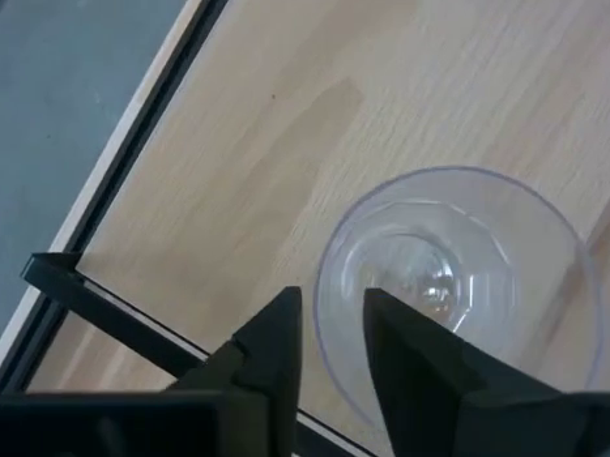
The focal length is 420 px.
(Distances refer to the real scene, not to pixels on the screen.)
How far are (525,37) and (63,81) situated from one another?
4.301 feet

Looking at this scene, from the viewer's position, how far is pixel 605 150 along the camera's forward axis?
0.20 meters

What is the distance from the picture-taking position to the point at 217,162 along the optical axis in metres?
0.21

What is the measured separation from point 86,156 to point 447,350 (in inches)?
50.76

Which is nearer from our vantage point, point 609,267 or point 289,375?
point 289,375

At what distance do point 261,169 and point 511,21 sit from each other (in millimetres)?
142

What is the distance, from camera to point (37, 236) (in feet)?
3.79

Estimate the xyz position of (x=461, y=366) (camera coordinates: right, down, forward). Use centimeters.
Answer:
(2.4, 2.1, 6.6)

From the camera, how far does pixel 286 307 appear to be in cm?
9.2

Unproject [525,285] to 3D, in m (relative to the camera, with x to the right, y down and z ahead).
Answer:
(0.106, 0.027, 0.204)

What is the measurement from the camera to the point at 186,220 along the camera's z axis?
20.4cm

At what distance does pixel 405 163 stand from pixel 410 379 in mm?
145

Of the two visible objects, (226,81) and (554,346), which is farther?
(554,346)

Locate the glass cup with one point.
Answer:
(456,299)

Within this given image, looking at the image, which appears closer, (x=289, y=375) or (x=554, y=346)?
(x=289, y=375)

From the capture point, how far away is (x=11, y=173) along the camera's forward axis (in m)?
1.17

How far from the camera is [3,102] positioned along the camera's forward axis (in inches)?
47.11

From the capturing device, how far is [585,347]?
339mm
